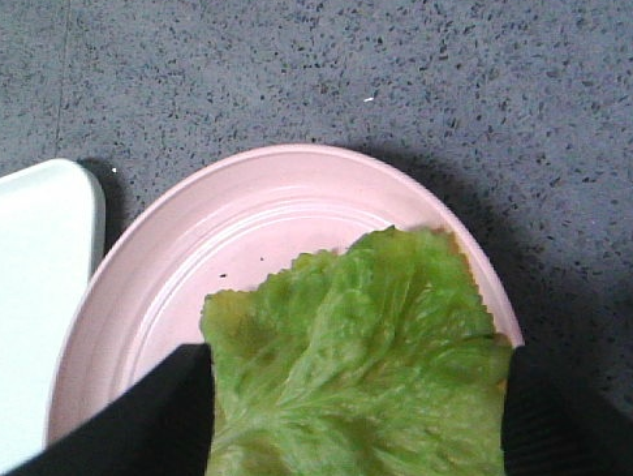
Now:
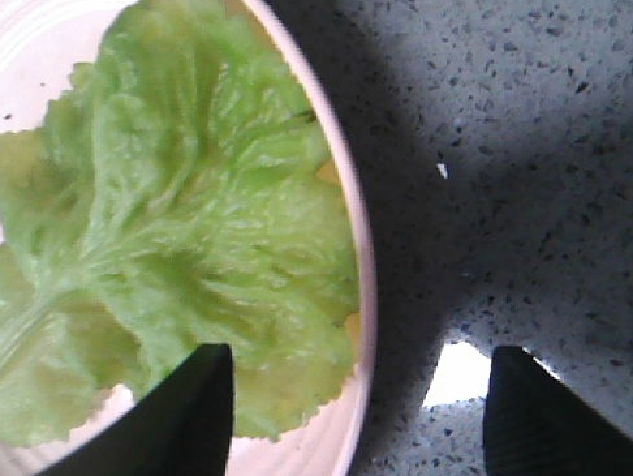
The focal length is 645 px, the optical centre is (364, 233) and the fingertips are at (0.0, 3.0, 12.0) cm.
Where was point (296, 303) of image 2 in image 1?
out of view
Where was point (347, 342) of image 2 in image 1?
out of view
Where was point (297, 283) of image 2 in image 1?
[457, 471]
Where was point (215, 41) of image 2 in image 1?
[430, 267]
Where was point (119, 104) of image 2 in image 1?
[350, 297]
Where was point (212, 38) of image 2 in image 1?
[429, 265]
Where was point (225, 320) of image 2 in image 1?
out of view
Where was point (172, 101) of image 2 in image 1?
[387, 302]
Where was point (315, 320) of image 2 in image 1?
out of view
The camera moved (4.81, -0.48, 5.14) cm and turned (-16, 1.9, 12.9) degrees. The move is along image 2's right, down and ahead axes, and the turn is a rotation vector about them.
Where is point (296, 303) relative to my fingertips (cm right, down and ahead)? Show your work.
Match in image 1: out of view, so can't triangulate
Estimated depth ≈ 16.3 cm
Right of the camera = (x - centre x) * depth / focal length = (296 - 364) * 16.3 / 645 = -1.7 cm
Down from the camera = (y - centre y) * depth / focal length = (303 - 233) * 16.3 / 645 = 1.8 cm
Offset = (right, down, depth) - fingertips = (-1.7, 1.8, 16.3) - (0.0, 3.0, 12.0) = (-1.7, -1.2, 4.3) cm
Would closing now pinch that exact spot? no
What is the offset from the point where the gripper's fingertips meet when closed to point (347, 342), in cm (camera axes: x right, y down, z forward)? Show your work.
Match in image 1: out of view, so can't triangulate
Estimated depth ≈ 15.7 cm
Right of the camera = (x - centre x) * depth / focal length = (347 - 364) * 15.7 / 645 = -0.4 cm
Down from the camera = (y - centre y) * depth / focal length = (342 - 233) * 15.7 / 645 = 2.7 cm
Offset = (right, down, depth) - fingertips = (-0.4, 2.7, 15.7) - (0.0, 3.0, 12.0) = (-0.4, -0.3, 3.7) cm
Would closing now pinch that exact spot? no
